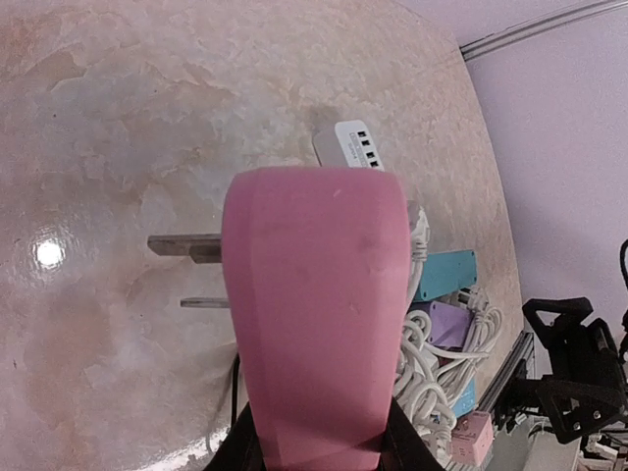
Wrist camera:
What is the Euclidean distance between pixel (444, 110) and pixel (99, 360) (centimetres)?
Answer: 58.3 centimetres or so.
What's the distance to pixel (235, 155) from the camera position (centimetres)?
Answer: Maybe 25.9 centimetres.
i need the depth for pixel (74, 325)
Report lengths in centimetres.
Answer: Estimated at 16.7 centimetres.
